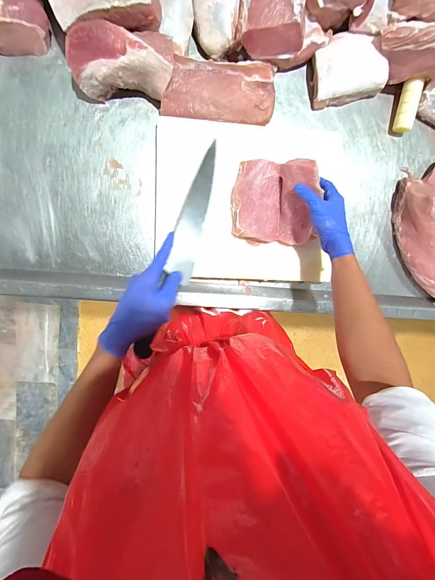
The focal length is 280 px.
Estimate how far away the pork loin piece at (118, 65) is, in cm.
49.6
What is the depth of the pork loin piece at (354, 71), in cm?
56.1
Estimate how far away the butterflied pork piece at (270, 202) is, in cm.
53.6
